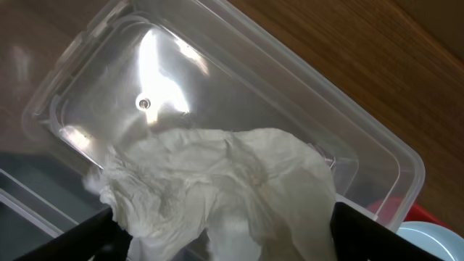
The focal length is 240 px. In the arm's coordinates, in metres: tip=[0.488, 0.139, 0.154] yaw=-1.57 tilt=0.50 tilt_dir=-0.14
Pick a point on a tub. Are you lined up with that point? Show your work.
Tub: at (218, 66)
Where the gripper would land: (229, 210)
Gap right in the image ≈ -0.004 m
Gap up in the image ≈ 0.112 m
Image right, in the arm's axes = (cos(yaw), sin(yaw)) = (cos(-1.57), sin(-1.57)) = (0.001, -1.000)
Image up, in the arm's axes = (-sin(yaw), cos(yaw)) = (1.000, 0.001)
Move = gap right * image right + gap up * image up = -0.004 * (0.001, -1.000) + 0.112 * (1.000, 0.001) = (0.112, 0.004) m
Goal = tip + move = (0.488, 0.139) + (0.112, 0.004) = (0.600, 0.143) m
Distance to move = sqrt(0.112^2 + 0.004^2) = 0.112 m
Lined up (within 0.02 m)? 0.112 >= 0.02, so no
